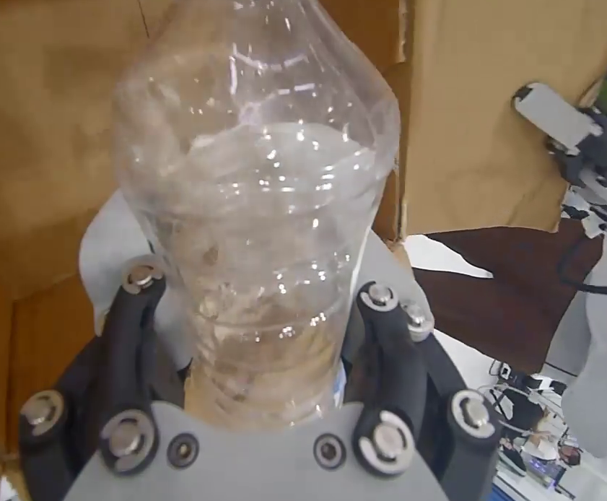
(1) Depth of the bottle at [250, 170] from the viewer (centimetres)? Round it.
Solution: 6 centimetres.
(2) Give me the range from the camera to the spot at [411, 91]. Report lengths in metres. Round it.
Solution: 0.24 metres.
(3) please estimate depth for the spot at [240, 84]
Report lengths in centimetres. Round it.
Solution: 6 centimetres.
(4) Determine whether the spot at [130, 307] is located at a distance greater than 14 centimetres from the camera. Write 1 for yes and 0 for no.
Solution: 0
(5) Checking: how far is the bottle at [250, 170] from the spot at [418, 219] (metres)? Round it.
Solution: 0.26 metres.
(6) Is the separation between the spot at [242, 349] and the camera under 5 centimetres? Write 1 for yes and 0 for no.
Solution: 0
